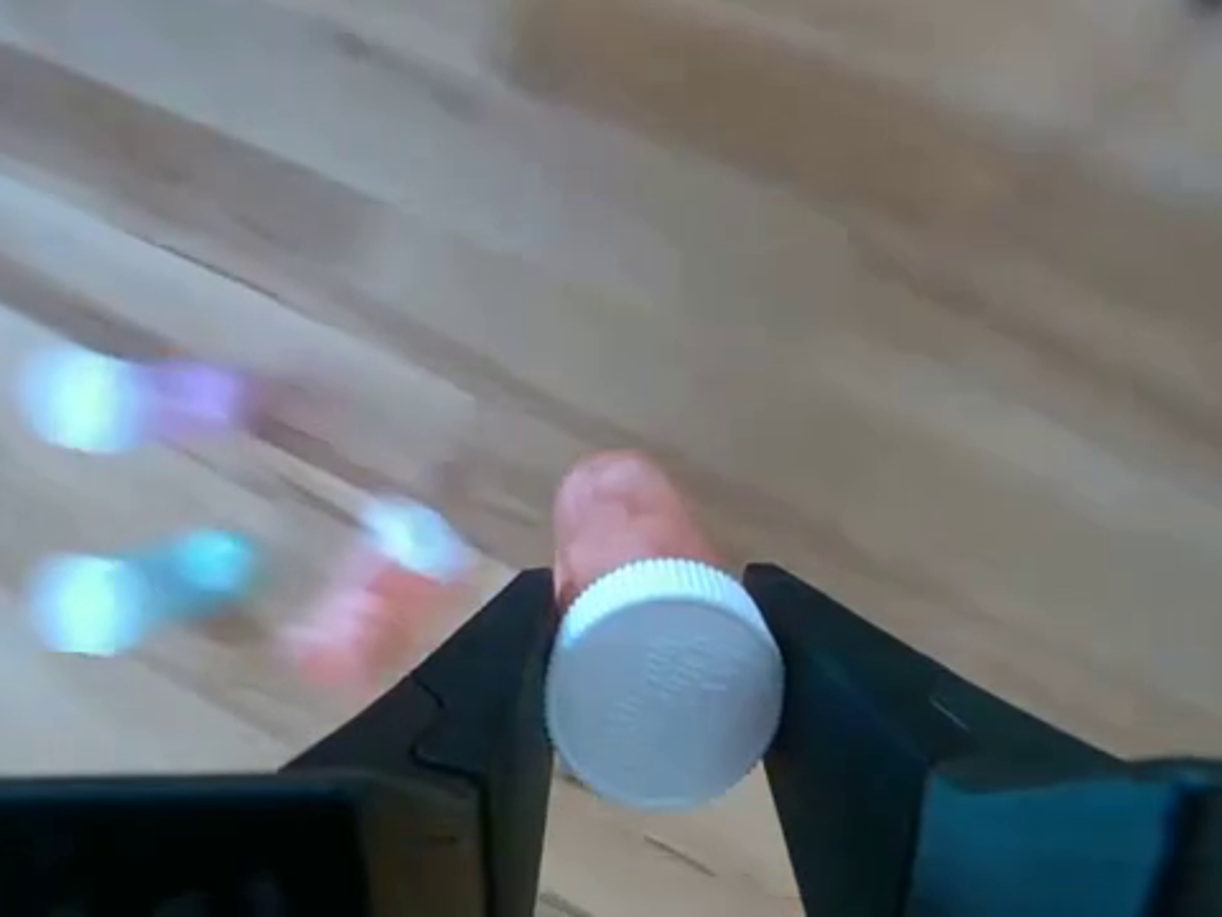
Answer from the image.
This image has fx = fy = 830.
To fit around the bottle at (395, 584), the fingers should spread 3 centimetres.
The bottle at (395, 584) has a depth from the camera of 26 centimetres.
